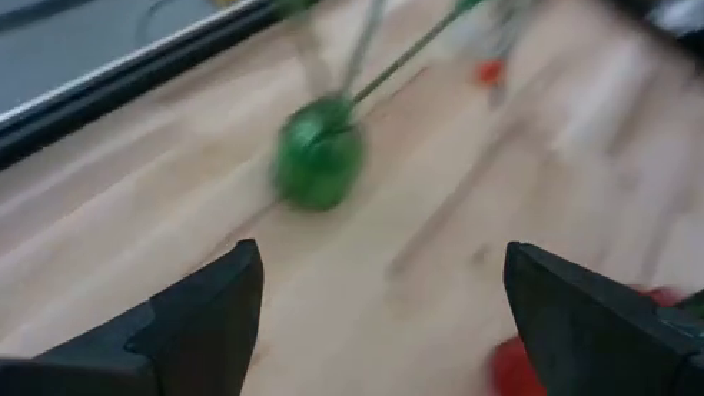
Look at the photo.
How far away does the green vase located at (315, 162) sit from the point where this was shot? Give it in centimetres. 30.8 cm.
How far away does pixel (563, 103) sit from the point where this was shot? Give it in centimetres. 48.8 cm.
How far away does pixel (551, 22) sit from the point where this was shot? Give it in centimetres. 56.6 cm.
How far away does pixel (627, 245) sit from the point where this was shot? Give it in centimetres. 41.0 cm.
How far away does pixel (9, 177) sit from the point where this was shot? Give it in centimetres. 29.5 cm.
